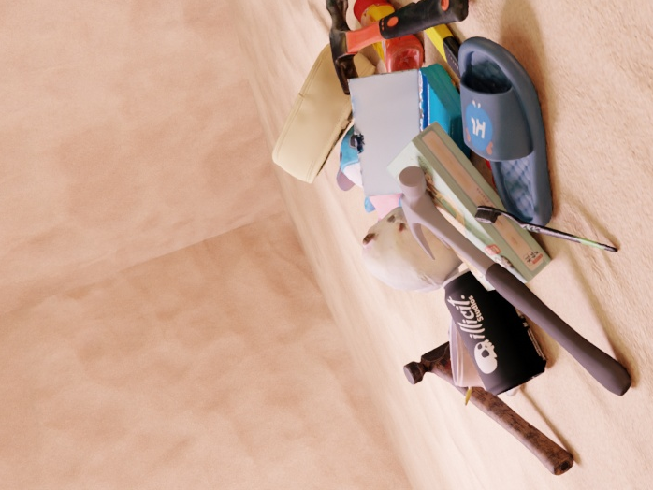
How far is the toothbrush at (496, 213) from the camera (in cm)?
81.0
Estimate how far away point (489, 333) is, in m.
1.004
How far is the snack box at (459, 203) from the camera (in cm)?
95.9
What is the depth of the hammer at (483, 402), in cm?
119.3
